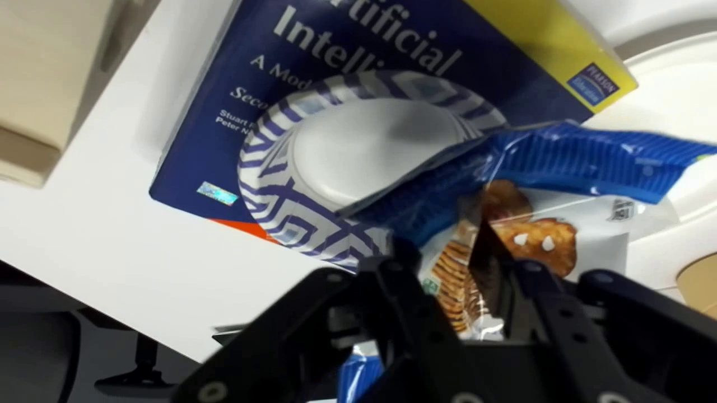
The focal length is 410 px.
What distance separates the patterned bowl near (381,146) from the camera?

22.8 centimetres.

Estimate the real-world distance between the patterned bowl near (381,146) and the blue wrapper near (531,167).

9.6 centimetres.

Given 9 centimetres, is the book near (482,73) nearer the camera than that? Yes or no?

No.

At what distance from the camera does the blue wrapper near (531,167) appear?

14.9 centimetres.

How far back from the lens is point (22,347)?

92.4 centimetres.

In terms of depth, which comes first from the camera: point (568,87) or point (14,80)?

Point (14,80).

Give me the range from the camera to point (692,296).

40.6 centimetres.

